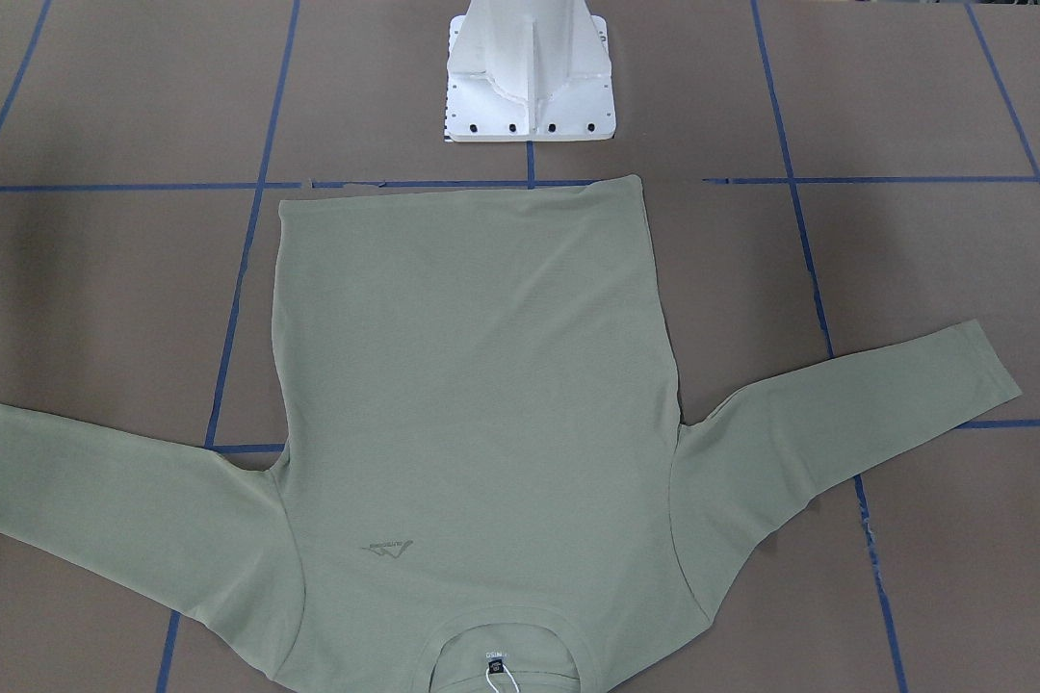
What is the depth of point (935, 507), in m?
0.818
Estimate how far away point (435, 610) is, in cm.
74.6
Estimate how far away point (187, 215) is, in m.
0.954
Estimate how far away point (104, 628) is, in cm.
72.5
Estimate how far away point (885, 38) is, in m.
1.168
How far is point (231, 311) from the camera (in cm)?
88.5
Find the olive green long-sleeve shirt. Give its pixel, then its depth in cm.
(488, 459), 81.6 cm
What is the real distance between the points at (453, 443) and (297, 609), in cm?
24.6
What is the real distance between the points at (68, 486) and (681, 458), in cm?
73.0
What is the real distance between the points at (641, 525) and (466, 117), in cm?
66.4
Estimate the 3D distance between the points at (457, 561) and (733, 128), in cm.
77.3
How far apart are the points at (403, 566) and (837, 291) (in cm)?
68.1
